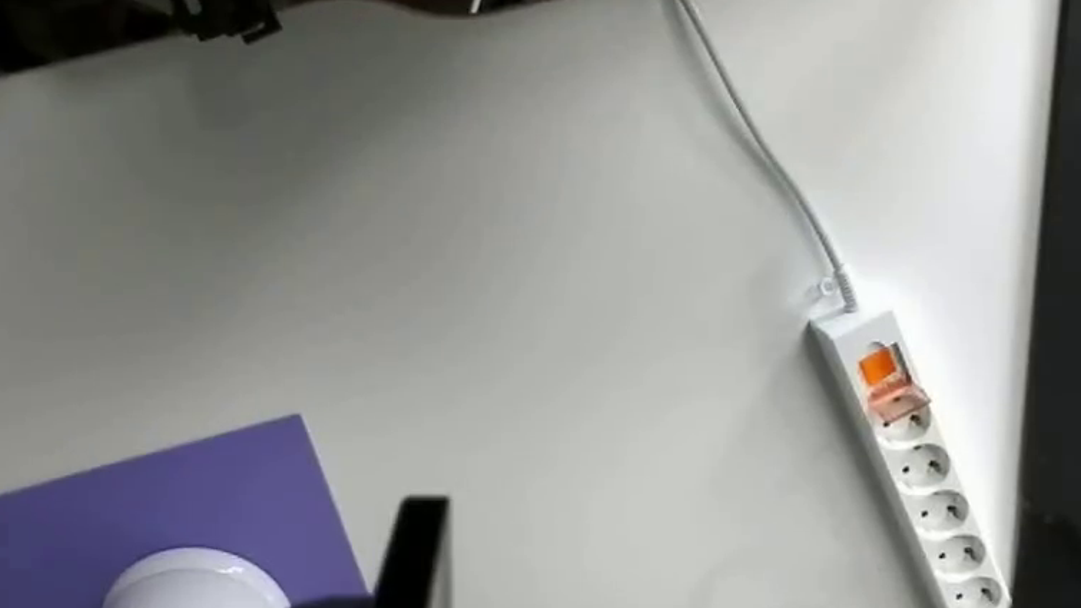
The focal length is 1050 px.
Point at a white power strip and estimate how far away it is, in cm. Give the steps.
Location: (888, 404)
Edge pixels: (888, 498), (953, 469)
Apparent size = √((953 − 888)² + (498 − 469)²) = 71 px
Real size ≈ 5.2 cm
Distance from the camera = focal length × real size ÷ apparent size = 1050 × 5.2 ÷ 71 = 76.9 cm
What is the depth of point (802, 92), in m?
0.674
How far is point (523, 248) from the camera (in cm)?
69.2
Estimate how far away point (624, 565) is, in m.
0.803
